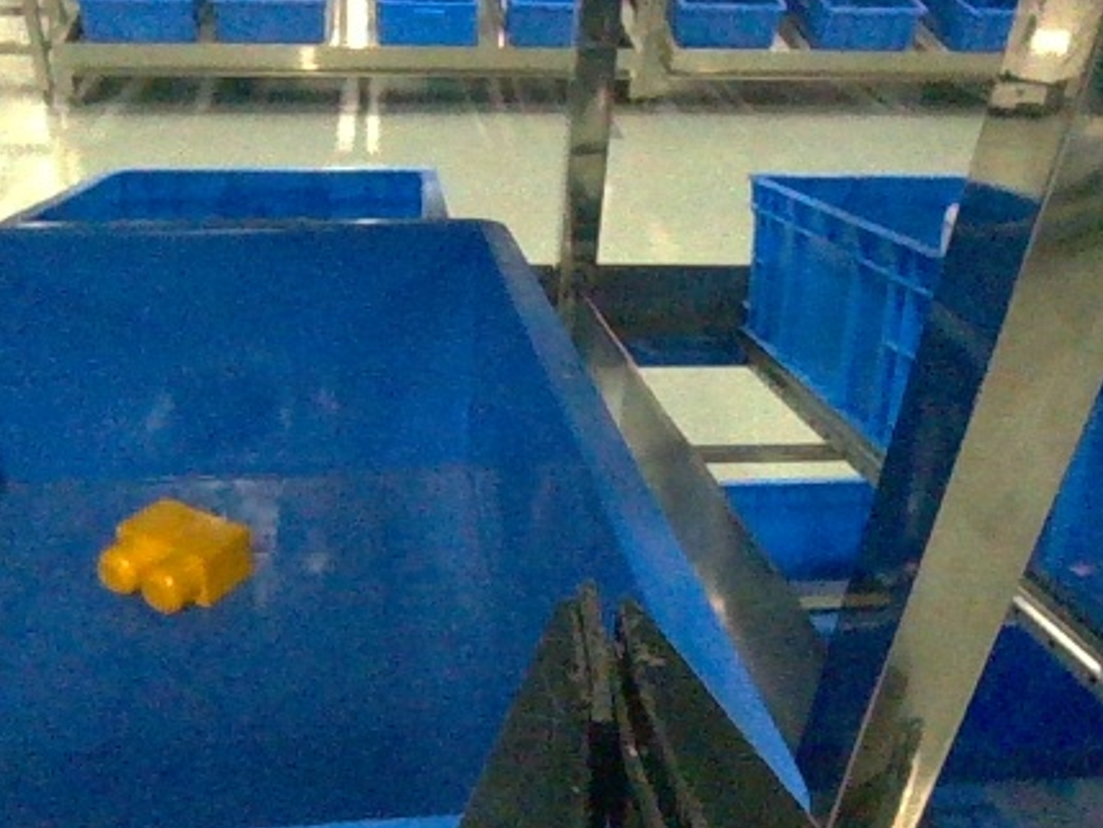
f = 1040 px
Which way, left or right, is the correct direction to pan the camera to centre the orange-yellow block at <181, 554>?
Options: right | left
left
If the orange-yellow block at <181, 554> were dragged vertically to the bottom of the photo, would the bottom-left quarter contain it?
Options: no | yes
yes
